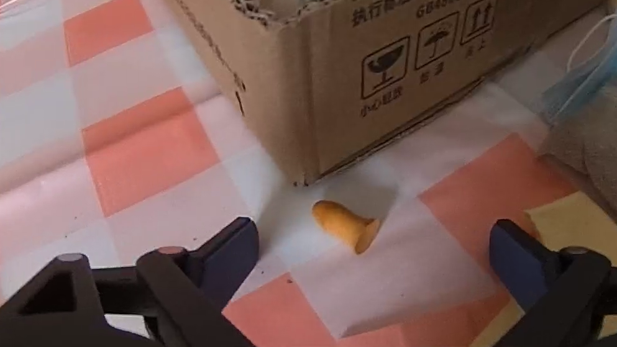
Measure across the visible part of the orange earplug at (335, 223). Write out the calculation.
Real size ~ 2.4 cm
Edges: (311, 213), (374, 240)
Apparent size = sqrt((374 - 311)**2 + (240 - 213)**2) = 69 px
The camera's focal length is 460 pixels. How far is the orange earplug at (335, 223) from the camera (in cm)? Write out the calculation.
Distance from the camera = focal length * real size / apparent size = 460 * 2.4 / 69 = 16.0 cm
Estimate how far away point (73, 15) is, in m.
0.26
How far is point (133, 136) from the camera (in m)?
0.19
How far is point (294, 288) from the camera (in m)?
0.15
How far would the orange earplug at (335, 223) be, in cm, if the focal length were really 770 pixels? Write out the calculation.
Distance from the camera = focal length * real size / apparent size = 770 * 2.4 / 69 = 26.8 cm
